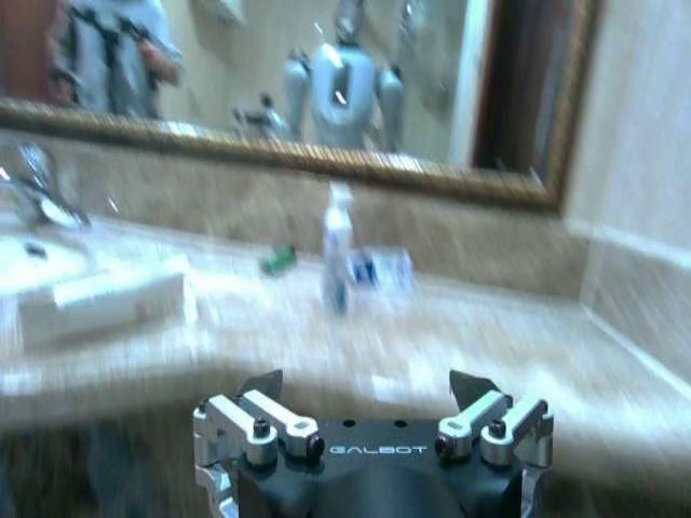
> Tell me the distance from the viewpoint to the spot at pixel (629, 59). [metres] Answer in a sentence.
The distance between the lens and the spot at pixel (629, 59) is 0.643 metres.
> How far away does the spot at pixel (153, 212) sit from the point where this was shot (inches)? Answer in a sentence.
Relative to the camera, the spot at pixel (153, 212) sits at a depth of 30.8 inches.
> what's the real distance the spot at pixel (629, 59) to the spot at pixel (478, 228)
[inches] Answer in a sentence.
The spot at pixel (629, 59) and the spot at pixel (478, 228) sit about 13.7 inches from each other.
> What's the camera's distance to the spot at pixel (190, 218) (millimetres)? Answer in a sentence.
The spot at pixel (190, 218) appears at a camera distance of 774 millimetres.
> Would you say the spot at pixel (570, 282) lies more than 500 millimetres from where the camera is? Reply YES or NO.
YES
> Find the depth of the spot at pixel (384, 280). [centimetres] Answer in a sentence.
The spot at pixel (384, 280) appears at a camera distance of 65.7 centimetres.
